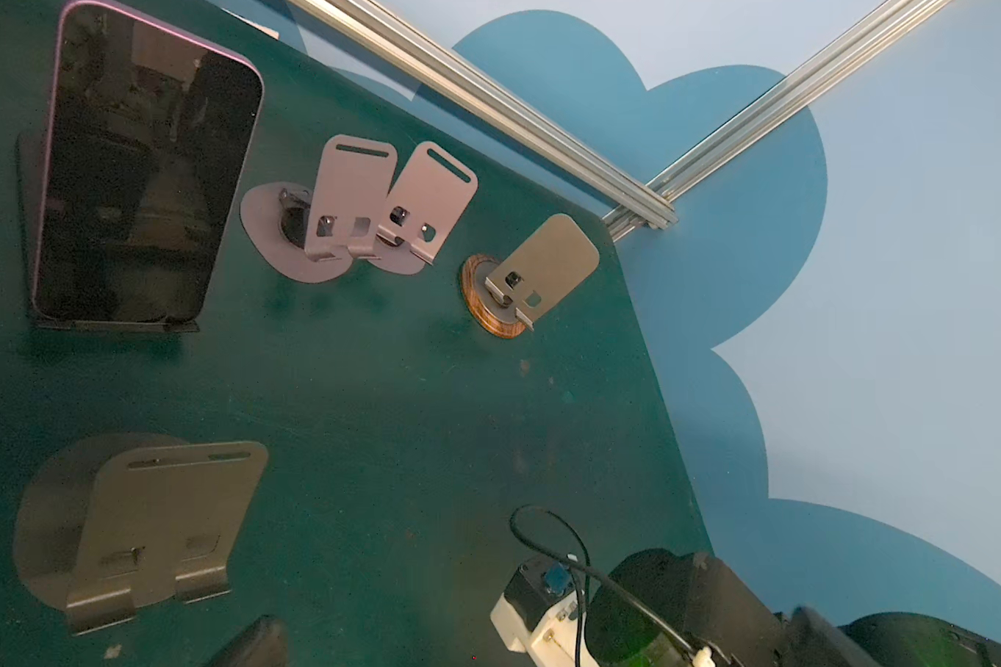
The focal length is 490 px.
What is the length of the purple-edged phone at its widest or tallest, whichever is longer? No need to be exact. ~145 millimeters
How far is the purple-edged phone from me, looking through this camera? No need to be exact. ~205 millimeters
